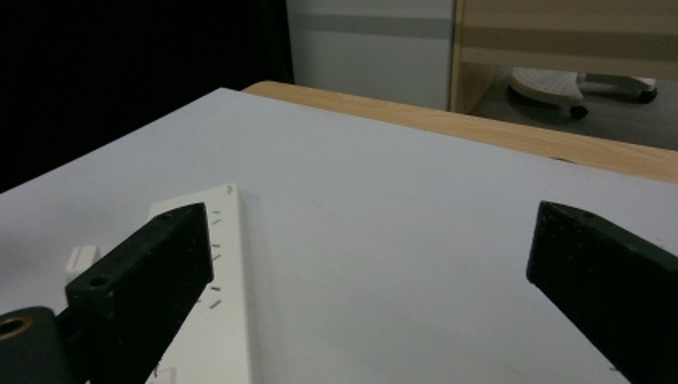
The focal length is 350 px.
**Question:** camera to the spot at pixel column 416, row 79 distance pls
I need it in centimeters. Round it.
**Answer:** about 148 cm

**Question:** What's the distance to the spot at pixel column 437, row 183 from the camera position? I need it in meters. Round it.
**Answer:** about 0.34 m

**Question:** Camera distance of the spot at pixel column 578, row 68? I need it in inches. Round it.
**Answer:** about 47 in

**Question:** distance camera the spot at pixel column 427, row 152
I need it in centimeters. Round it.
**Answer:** about 39 cm

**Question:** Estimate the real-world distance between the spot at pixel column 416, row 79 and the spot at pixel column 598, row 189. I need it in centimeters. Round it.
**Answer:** about 127 cm

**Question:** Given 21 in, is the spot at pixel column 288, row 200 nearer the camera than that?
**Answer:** yes

